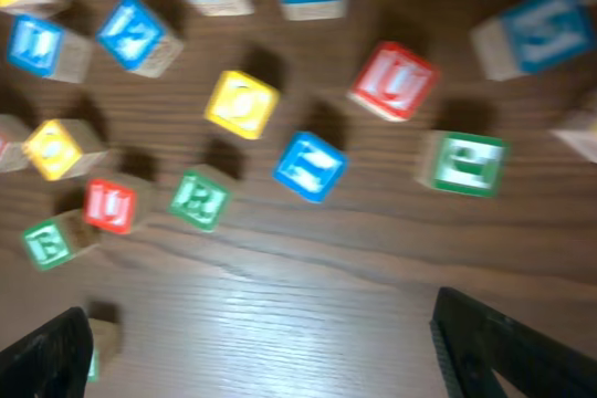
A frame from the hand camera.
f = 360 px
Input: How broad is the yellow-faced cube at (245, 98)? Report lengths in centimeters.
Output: Around 3.4 centimeters.
